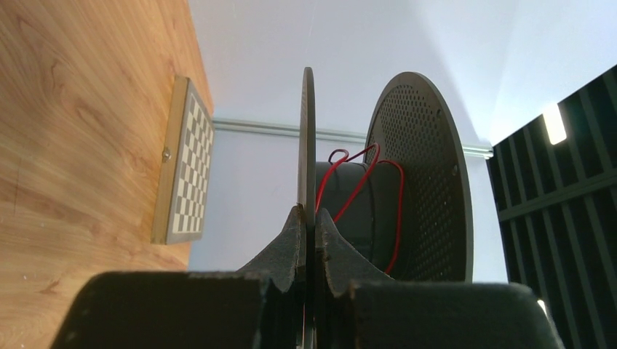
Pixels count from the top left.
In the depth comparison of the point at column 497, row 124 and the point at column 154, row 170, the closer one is the point at column 154, row 170.
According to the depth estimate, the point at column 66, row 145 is 10.7 inches from the camera.
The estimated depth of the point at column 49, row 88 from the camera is 9.7 inches.
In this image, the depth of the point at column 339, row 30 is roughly 25.1 inches.
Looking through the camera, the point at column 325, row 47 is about 27.0 inches away.
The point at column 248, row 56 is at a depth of 28.1 inches.
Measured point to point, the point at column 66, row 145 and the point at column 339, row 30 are 20.8 inches apart.
